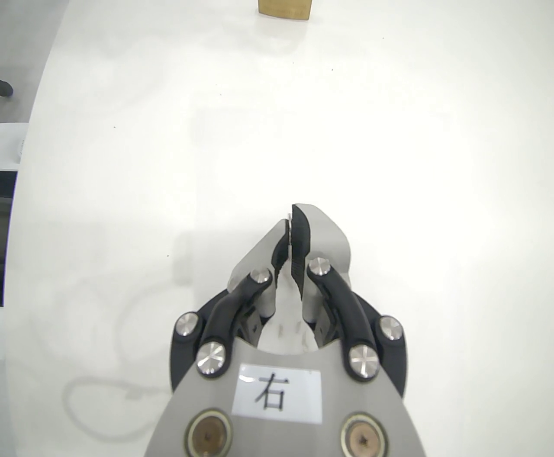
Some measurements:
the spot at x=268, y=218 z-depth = 149 mm.
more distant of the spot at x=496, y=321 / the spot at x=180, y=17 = The spot at x=180, y=17.
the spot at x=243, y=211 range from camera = 149 mm.
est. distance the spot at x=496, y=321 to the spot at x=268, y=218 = 194 mm.
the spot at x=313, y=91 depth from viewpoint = 165 mm.
